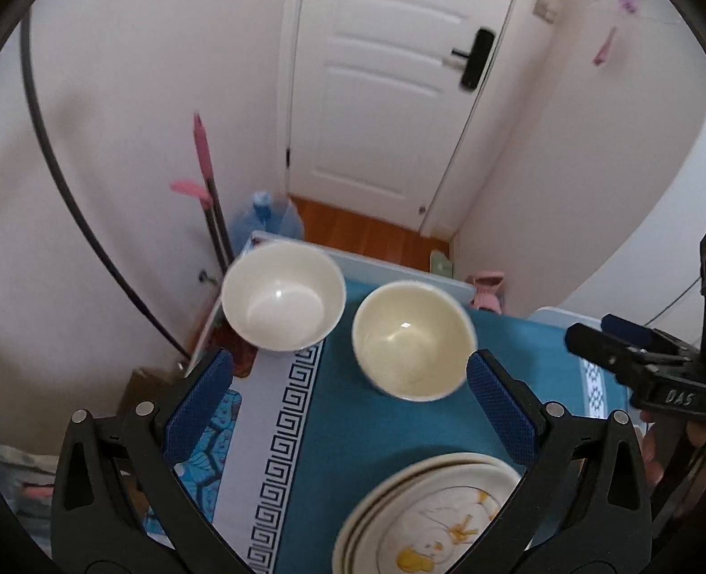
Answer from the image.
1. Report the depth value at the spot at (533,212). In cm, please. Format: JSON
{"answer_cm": 59}
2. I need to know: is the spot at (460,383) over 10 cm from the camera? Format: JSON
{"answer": true}
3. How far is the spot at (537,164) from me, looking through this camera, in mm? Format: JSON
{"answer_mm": 583}
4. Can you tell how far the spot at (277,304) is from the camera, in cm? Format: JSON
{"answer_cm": 24}
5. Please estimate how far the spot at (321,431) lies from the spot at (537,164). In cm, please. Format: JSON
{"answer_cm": 79}
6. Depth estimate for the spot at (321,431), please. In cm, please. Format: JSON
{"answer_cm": 21}
